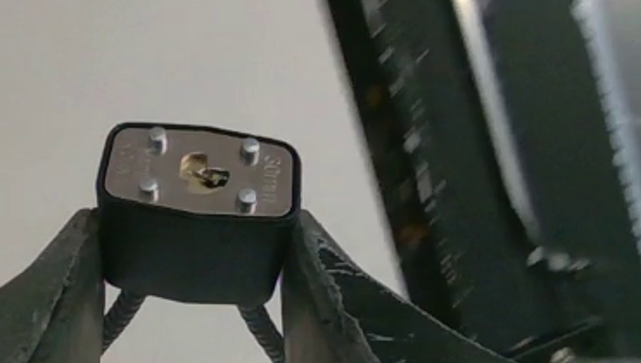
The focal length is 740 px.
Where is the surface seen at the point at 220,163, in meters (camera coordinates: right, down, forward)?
(-0.017, -0.003, 0.124)

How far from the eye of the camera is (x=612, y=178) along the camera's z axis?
45.4cm

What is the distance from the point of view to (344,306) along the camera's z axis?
0.321ft

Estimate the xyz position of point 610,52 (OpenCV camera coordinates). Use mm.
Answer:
(161, -74, 443)

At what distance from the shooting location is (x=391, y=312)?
0.097m

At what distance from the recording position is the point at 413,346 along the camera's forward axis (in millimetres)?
85

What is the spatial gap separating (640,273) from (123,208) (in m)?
0.414

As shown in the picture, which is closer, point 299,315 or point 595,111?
point 299,315

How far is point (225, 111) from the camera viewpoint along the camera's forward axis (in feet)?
1.255

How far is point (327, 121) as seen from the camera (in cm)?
40.1

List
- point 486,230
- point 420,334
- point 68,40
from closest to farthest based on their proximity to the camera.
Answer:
point 420,334 < point 68,40 < point 486,230

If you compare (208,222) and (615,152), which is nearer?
(208,222)

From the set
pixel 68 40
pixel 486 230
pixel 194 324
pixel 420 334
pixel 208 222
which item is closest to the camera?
pixel 420 334

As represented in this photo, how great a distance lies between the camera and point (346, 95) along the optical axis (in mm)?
403

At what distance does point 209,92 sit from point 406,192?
12.4 centimetres

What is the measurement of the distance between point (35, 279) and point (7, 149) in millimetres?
274

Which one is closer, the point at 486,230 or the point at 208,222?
the point at 208,222

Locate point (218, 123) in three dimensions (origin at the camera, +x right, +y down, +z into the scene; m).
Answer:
(-0.054, -0.030, 0.382)

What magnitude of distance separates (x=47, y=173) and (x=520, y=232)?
10.37 inches

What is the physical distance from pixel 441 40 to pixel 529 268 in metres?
0.140

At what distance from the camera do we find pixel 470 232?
0.433 meters

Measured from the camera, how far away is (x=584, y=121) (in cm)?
44.3

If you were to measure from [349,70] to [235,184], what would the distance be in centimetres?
28.9
